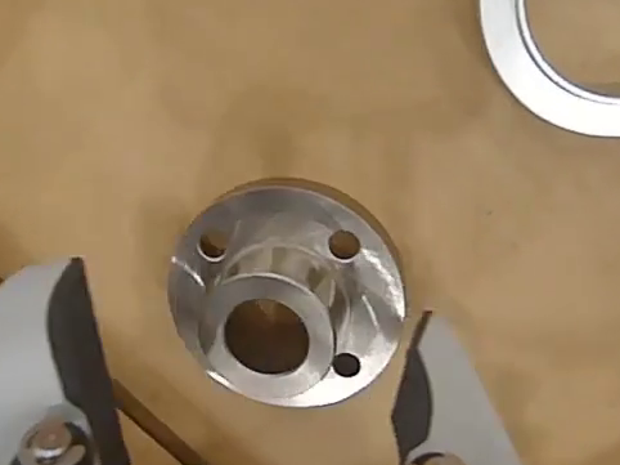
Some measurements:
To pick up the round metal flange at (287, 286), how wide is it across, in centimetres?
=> 5.3 cm
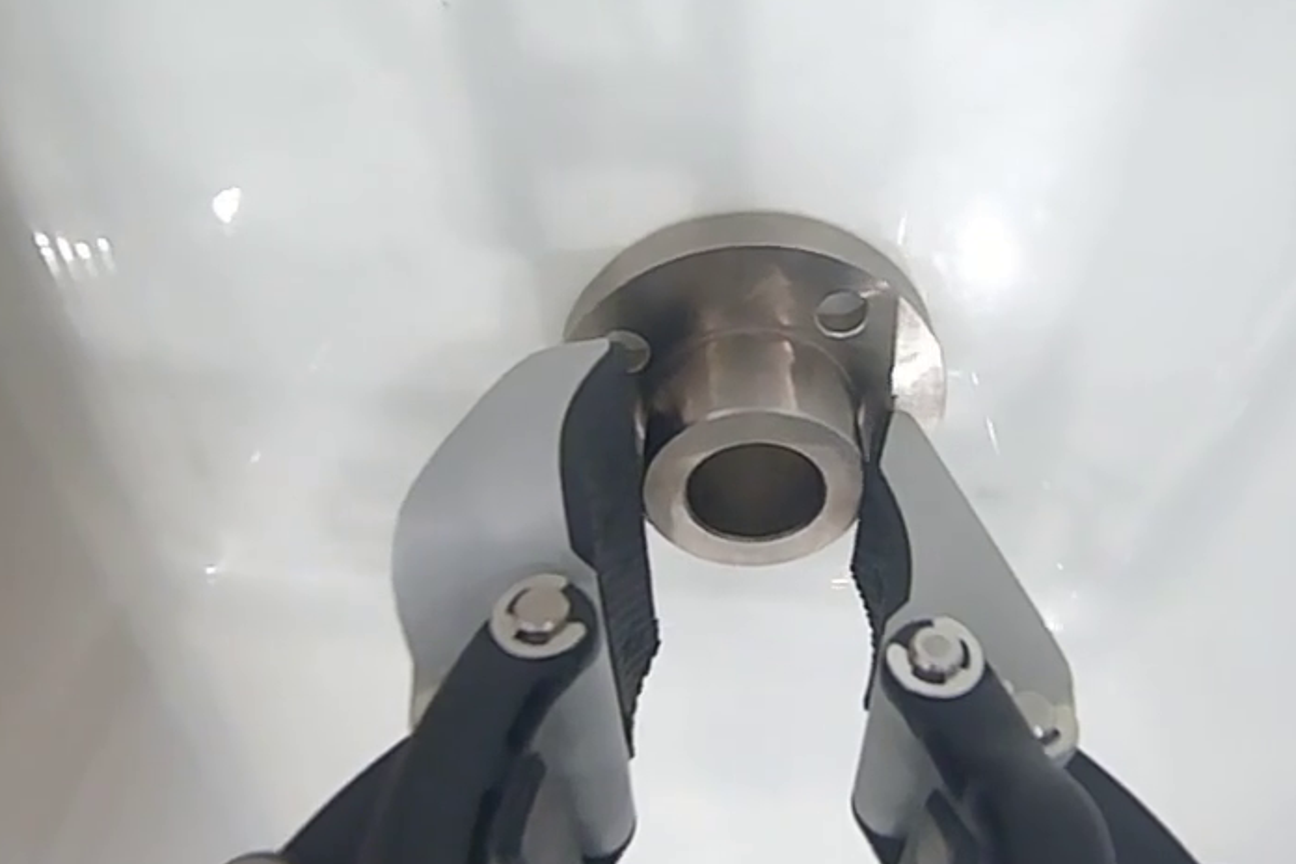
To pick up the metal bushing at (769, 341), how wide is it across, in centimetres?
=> 4.1 cm
